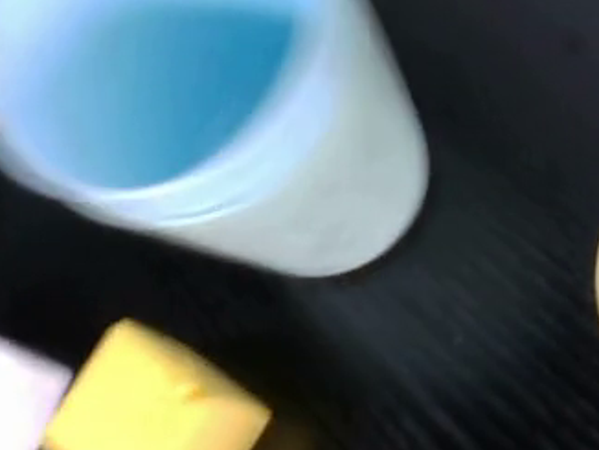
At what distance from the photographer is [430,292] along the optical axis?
27.8cm

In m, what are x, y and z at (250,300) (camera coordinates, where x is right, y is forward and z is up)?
(-0.013, 0.296, -0.020)

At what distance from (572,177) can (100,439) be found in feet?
0.42

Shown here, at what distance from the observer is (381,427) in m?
0.27

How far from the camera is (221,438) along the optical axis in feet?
0.87

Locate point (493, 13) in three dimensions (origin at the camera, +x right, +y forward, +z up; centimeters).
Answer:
(5.2, 29.7, 5.7)

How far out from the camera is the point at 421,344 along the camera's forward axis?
10.86 inches

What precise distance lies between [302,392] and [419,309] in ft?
0.12

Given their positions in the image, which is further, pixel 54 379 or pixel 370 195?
pixel 54 379

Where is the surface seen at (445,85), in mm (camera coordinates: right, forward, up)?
(39, 293, 37)

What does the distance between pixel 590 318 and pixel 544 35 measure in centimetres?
7.6

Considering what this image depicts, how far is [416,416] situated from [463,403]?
0.01 metres

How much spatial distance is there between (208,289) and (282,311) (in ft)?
0.08

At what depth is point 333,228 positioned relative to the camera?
0.25m

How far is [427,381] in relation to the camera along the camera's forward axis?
27.3 cm

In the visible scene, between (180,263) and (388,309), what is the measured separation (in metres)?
0.06

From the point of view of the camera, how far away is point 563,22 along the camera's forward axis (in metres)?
0.29

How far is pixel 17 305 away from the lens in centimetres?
32.7

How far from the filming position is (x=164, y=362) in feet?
0.86
